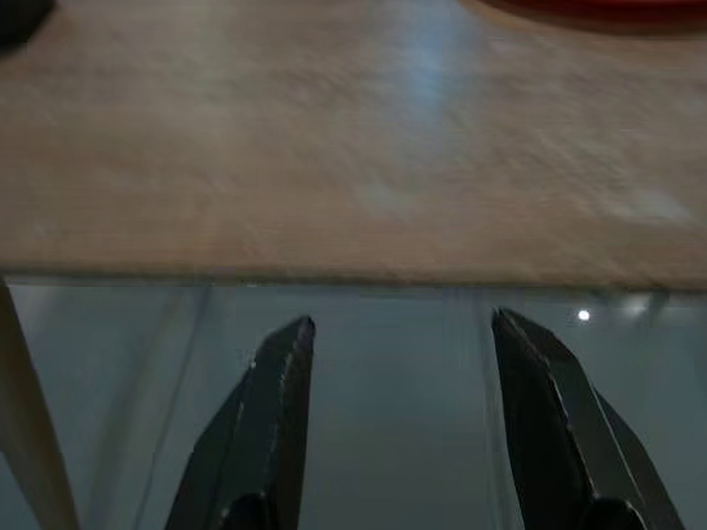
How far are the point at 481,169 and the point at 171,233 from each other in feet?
0.39

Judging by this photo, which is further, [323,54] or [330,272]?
[323,54]

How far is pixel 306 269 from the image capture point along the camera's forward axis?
177 mm

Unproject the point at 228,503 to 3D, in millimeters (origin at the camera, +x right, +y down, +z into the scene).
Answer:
(-15, 29, 65)

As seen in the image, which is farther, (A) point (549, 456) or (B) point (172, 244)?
(B) point (172, 244)

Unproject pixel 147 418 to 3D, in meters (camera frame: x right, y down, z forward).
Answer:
(-0.331, 0.247, 0.850)

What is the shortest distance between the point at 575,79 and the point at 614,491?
9.13 inches

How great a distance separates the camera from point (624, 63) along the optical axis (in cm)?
25.8

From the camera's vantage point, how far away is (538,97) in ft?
0.79

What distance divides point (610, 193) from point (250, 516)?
177mm

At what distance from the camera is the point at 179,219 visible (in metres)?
0.19

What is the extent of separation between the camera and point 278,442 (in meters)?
0.07

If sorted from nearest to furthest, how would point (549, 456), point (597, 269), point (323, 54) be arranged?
point (549, 456)
point (597, 269)
point (323, 54)

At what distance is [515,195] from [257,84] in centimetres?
13.1

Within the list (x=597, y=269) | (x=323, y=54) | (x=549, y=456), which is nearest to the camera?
(x=549, y=456)

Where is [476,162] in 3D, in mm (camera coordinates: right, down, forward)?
(49, -41, 211)

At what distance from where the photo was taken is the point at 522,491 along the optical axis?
0.279 ft

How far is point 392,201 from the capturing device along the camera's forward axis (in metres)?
0.20

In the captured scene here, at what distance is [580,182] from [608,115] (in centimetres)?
5.2

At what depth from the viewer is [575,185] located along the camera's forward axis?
0.651 feet

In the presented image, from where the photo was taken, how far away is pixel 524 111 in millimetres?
233

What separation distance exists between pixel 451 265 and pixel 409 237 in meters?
0.02

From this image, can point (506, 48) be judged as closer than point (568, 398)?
No
